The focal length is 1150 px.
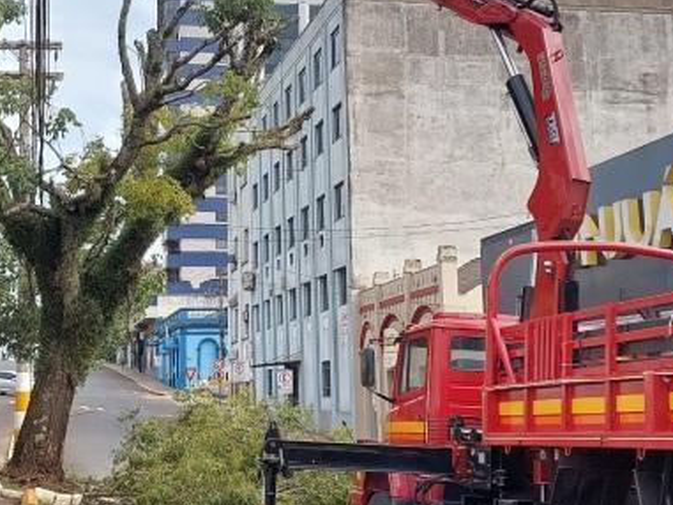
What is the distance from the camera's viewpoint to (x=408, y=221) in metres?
38.7

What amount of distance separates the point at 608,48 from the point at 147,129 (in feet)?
87.1

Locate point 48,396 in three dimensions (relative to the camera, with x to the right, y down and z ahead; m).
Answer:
(-4.04, 2.02, 16.03)

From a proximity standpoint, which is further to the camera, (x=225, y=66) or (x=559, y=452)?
(x=225, y=66)

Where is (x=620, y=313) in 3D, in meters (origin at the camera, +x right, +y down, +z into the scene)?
(1.73, 0.37, 7.13)

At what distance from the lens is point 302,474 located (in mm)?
14187

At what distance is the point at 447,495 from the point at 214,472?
4055mm

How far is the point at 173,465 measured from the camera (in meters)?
14.5

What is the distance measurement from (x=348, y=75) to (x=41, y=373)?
2442cm

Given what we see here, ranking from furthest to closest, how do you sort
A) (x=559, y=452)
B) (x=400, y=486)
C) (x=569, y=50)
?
1. (x=569, y=50)
2. (x=400, y=486)
3. (x=559, y=452)

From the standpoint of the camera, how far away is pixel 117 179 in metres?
15.2

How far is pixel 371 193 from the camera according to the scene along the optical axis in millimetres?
38494

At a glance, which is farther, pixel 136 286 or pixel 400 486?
pixel 136 286

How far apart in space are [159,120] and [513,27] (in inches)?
242

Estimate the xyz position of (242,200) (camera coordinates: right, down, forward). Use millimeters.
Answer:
(-4874, -2712, 59630)

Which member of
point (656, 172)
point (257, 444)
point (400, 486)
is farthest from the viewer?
point (656, 172)

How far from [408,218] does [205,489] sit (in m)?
26.1

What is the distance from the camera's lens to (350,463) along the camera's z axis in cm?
985

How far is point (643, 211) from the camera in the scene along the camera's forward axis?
17828 millimetres

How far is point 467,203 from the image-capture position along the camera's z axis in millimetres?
38698

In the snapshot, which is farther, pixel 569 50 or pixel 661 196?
pixel 569 50

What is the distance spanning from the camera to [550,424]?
25.4 ft

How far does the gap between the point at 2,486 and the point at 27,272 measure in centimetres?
348
